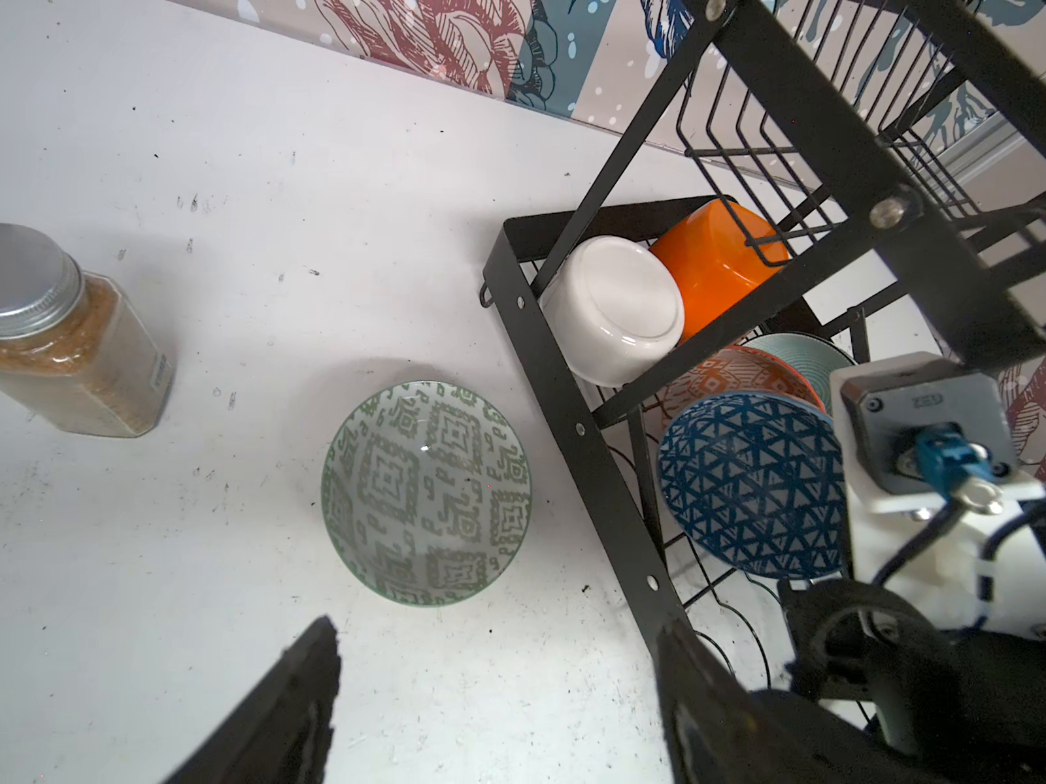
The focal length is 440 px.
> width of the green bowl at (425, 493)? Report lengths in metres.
0.119 metres
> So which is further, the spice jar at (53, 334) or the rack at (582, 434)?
the rack
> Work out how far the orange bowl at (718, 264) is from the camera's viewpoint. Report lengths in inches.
13.7 inches
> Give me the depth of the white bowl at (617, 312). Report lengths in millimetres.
318 millimetres
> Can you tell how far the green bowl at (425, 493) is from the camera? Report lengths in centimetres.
29.1 centimetres
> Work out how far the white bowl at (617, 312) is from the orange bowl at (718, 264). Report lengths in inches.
4.0 inches
